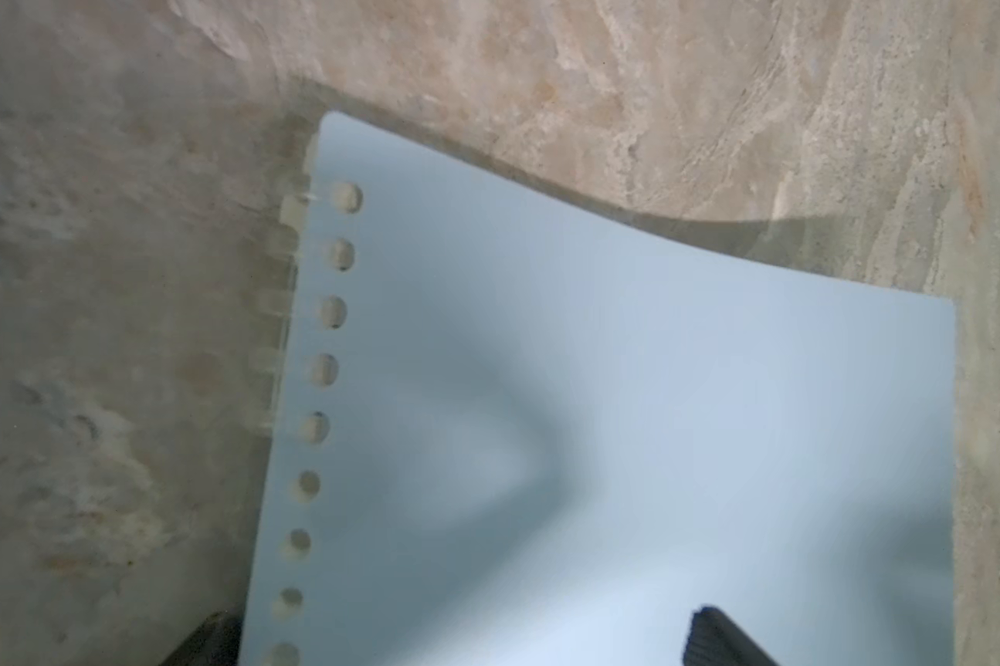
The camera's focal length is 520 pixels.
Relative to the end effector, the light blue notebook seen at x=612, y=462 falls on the right.
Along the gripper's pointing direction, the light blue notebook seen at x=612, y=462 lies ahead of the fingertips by 4.2 cm.
